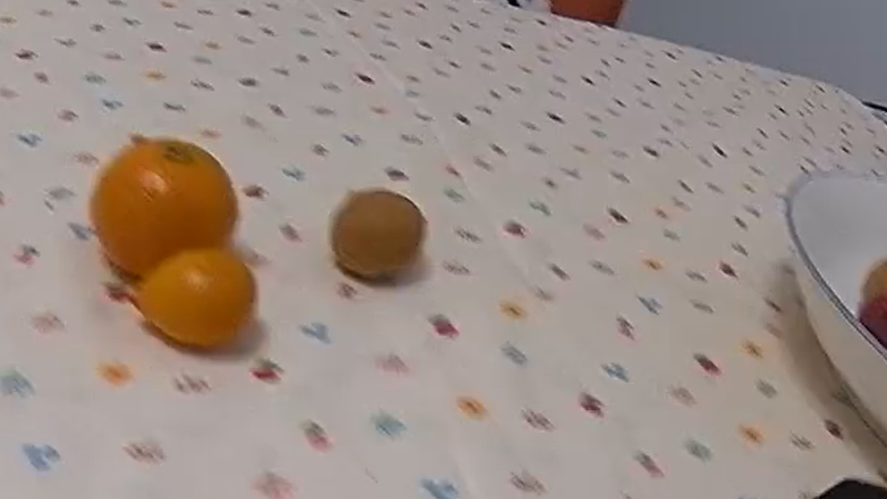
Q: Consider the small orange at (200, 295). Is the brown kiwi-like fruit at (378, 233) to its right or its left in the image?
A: Right.
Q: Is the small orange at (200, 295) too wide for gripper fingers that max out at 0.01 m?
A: Yes.
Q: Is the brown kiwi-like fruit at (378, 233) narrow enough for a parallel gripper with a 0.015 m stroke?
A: No.
